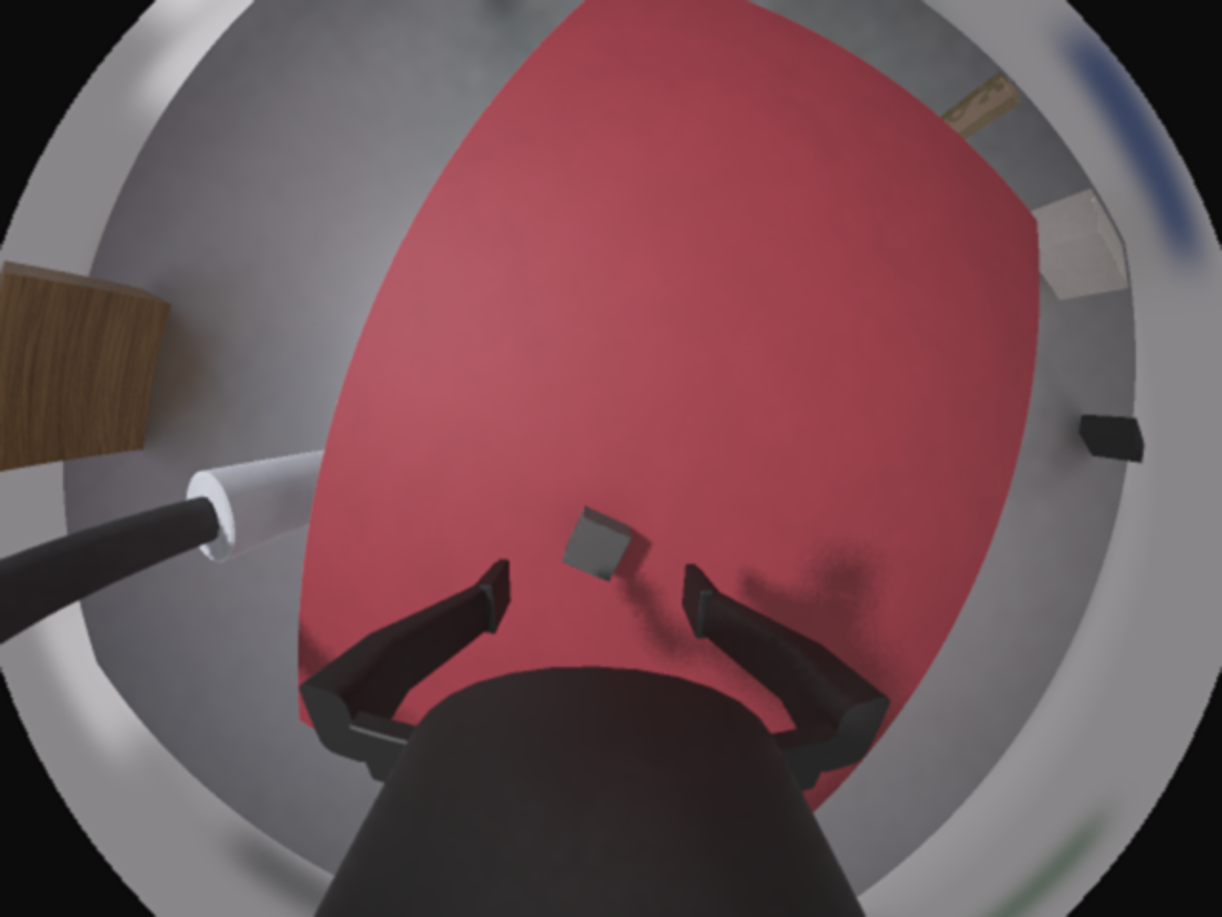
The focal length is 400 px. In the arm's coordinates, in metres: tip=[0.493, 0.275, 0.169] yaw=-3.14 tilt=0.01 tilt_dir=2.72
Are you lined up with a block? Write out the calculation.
Block: pixel (596, 543)
Spot straight below the gripper: (596, 532)
Error right in the picture ≈ 0.000 m
Error up in the picture ≈ -0.007 m
Picture right, in the arm's axes = (cos(yaw), sin(yaw)) = (cos(-3.14), sin(-3.14)) = (-1.000, -0.002)
Picture up, in the arm's axes = (-sin(yaw), cos(yaw)) = (0.002, -1.000)
Move = error right × picture right + error up × picture up = 0.000 × (-1.000, -0.002) + (-0.007) × (0.002, -1.000) = (0.000, 0.007) m
Goal = tip + move = (0.493, 0.275) + (0.000, 0.007) = (0.493, 0.282) m
Distance to move = √(0.000² + 0.007²) = 0.007 m
Lined up (within 0.02 m)? 0.007 < 0.02, so yes
